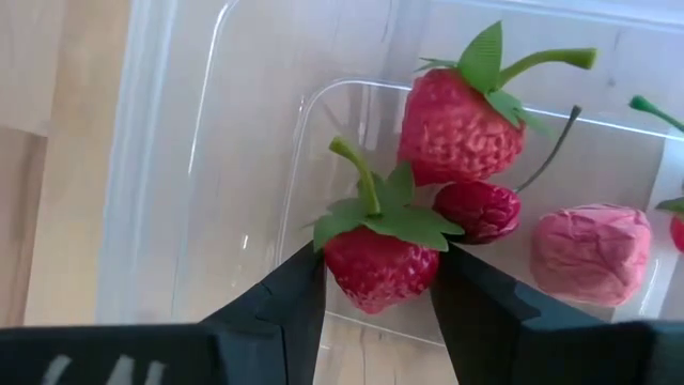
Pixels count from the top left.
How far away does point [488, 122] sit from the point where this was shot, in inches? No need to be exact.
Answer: That's 3 inches.
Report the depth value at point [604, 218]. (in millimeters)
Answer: 96 millimeters or so.
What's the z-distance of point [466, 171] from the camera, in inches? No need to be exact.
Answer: The camera is 4 inches from point [466, 171].
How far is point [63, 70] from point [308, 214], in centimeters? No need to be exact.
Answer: I get 12 centimeters.
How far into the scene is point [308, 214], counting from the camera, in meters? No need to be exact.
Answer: I'd say 0.13 meters.
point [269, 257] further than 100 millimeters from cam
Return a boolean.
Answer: true
